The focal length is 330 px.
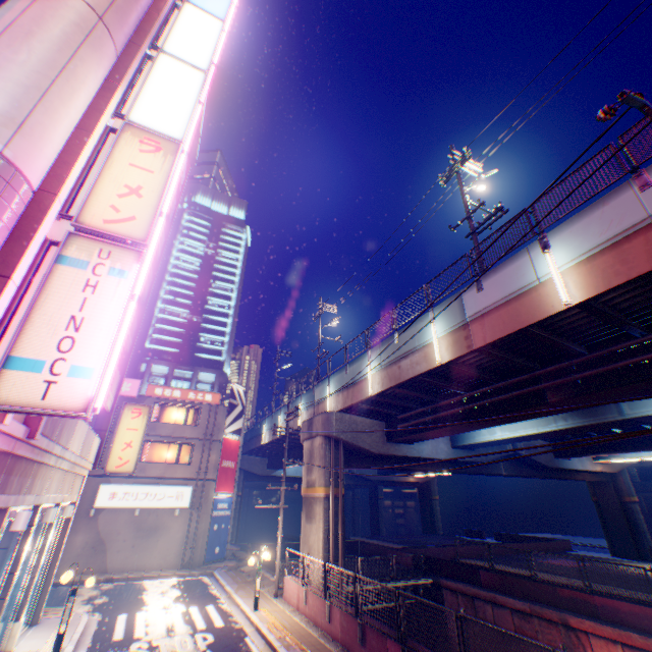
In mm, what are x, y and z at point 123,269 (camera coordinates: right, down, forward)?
(-4001, -1119, 6449)

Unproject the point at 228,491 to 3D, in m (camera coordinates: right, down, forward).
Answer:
(-8.30, 14.12, 27.81)

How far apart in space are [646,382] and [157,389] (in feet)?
96.8

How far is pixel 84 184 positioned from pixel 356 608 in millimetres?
14435

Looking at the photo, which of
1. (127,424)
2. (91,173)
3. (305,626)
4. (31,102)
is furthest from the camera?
(127,424)

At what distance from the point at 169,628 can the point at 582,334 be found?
753 inches

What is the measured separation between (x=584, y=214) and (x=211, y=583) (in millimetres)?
26100

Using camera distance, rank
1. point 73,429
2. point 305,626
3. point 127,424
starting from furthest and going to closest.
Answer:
point 127,424 → point 305,626 → point 73,429

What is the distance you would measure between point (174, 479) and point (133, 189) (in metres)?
24.3

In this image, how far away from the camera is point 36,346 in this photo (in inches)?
209

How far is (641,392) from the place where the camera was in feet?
36.1

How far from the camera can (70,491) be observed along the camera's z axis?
13.1 meters

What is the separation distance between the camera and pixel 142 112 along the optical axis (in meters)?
8.30

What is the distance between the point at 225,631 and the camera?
42.5 feet

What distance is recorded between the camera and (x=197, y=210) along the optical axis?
230ft

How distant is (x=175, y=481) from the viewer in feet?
82.3

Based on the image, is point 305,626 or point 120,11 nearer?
point 120,11

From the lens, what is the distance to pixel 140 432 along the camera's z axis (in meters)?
16.7

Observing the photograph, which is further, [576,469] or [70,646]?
[576,469]

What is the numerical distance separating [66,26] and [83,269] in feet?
15.4

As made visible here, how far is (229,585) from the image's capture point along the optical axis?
18.8 m

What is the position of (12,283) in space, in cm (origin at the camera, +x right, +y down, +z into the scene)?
(-469, -63, 488)

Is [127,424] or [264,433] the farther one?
[264,433]
